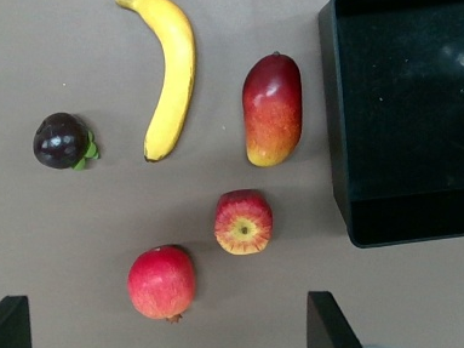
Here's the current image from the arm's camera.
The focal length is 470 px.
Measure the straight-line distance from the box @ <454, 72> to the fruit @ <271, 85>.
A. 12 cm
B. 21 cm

B. 21 cm

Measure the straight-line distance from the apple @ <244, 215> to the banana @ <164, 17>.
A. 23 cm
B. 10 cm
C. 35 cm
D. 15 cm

A. 23 cm

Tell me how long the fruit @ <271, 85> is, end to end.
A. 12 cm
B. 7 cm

A. 12 cm

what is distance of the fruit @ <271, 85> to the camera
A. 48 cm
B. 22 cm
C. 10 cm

A. 48 cm

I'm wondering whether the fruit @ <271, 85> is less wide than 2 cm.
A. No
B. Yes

A. No

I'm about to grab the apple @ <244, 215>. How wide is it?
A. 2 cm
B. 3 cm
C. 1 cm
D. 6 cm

D. 6 cm

